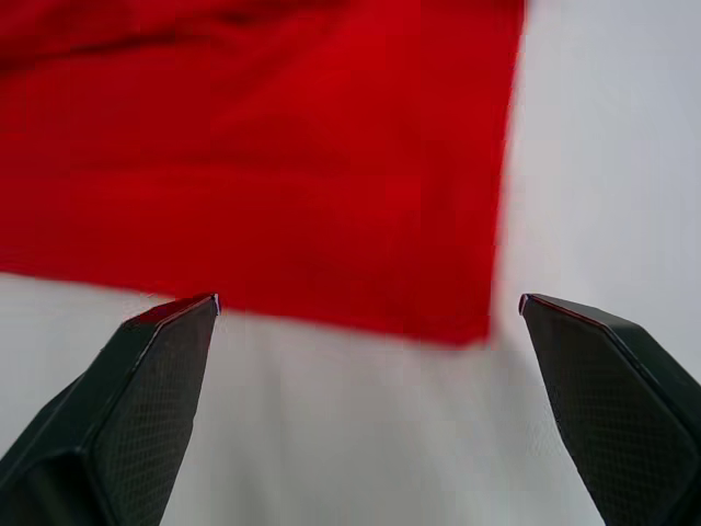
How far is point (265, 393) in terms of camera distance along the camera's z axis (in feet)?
0.433

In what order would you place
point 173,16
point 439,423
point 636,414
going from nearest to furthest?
point 636,414
point 439,423
point 173,16

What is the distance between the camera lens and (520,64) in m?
0.151

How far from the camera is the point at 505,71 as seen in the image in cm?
15.1

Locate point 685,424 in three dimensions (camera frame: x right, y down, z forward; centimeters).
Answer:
(4.3, 2.1, 5.5)

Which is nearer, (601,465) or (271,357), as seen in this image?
(601,465)

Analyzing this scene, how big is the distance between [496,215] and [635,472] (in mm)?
85

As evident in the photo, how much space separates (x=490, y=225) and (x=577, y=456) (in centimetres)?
7.3

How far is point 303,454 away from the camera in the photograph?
0.123 m

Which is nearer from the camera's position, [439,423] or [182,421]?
[182,421]

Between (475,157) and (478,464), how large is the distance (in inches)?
3.68

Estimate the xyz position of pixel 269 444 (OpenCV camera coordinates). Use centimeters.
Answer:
(-2.4, 5.4, 12.6)

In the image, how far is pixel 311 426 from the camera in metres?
0.126

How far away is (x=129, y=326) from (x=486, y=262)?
0.097 meters

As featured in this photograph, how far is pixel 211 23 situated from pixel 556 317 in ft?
0.616

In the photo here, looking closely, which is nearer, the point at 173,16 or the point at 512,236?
the point at 512,236

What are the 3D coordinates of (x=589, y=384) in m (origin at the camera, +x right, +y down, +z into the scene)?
(0.041, 0.021, 0.074)

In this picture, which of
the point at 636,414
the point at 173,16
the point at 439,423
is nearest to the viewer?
the point at 636,414

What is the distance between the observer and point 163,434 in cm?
7.0

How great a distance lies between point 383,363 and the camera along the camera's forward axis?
127mm

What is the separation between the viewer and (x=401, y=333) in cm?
12.8

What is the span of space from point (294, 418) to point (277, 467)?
14mm

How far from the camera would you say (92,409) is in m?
0.056
